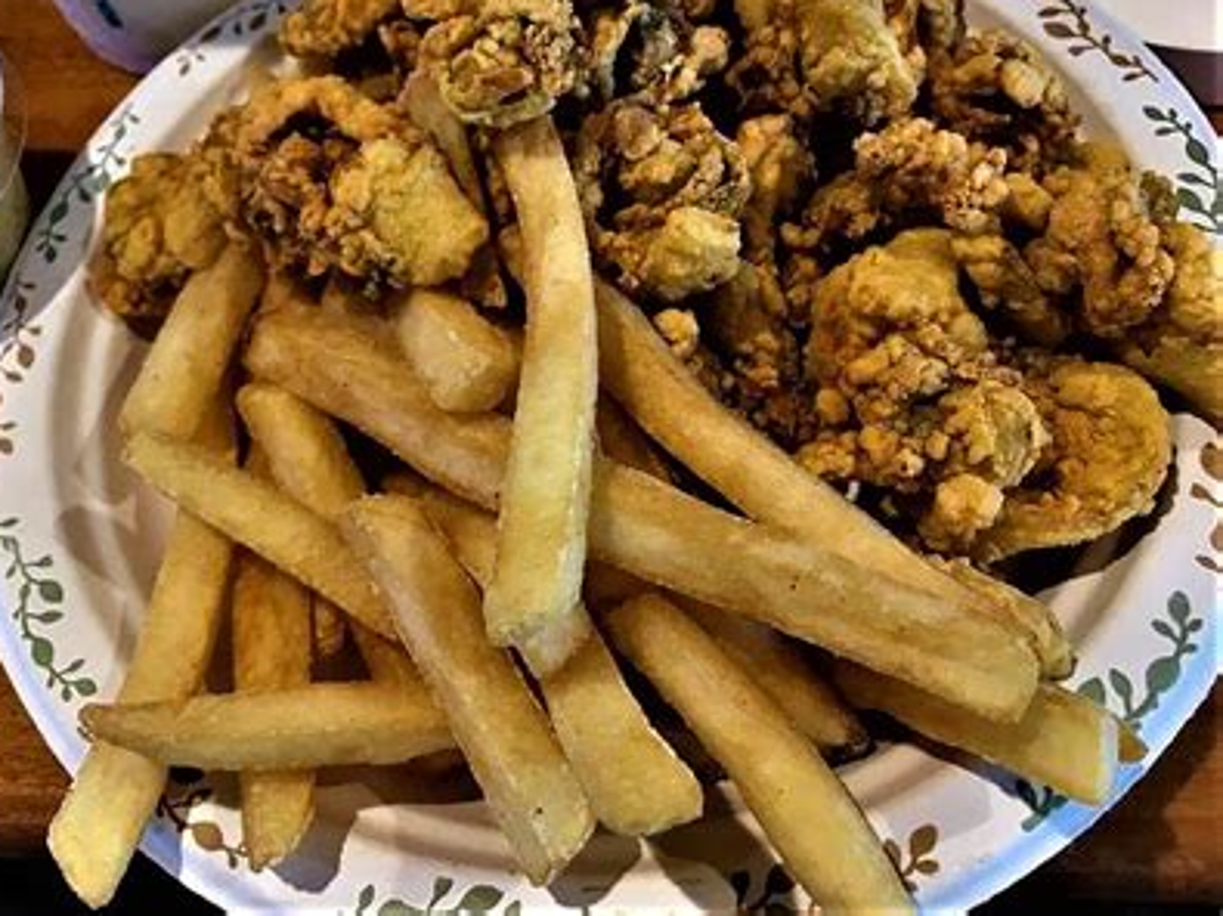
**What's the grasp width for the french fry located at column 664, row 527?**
About 13 mm

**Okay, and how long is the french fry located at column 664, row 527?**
About 124 mm

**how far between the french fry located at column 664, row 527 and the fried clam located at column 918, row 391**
About 47 mm

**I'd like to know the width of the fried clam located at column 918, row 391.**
About 33 mm

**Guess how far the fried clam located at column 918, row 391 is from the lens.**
About 367 mm

